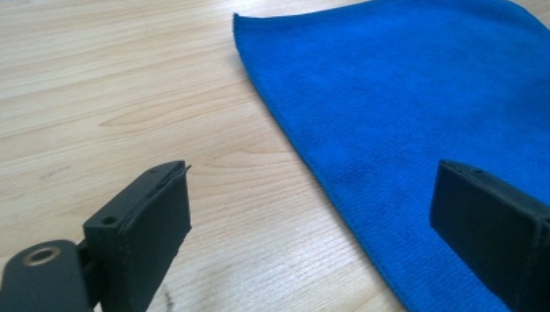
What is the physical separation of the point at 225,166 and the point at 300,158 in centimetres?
4.5

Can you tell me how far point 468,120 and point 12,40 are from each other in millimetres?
342

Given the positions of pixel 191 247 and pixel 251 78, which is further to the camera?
pixel 251 78

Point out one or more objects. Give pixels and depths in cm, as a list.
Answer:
- cloth (425, 97): 21.8 cm

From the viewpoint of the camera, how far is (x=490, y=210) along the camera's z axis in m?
0.074

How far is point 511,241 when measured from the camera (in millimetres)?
68

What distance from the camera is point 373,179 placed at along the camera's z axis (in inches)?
6.73

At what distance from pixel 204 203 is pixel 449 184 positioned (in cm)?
11.4

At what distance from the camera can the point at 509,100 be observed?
223 mm

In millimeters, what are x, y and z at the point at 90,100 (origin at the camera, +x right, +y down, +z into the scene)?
(-122, -37, 195)

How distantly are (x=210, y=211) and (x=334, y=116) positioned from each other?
0.103 m

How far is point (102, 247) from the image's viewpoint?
6.3 cm

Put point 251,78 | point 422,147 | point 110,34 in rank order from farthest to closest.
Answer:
point 110,34 → point 251,78 → point 422,147

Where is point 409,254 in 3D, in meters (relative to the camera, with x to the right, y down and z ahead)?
(0.067, 0.049, 0.147)

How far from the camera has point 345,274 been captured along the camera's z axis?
0.460 ft

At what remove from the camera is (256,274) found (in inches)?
5.41

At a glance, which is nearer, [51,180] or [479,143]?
[51,180]

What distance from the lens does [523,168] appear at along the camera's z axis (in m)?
0.183
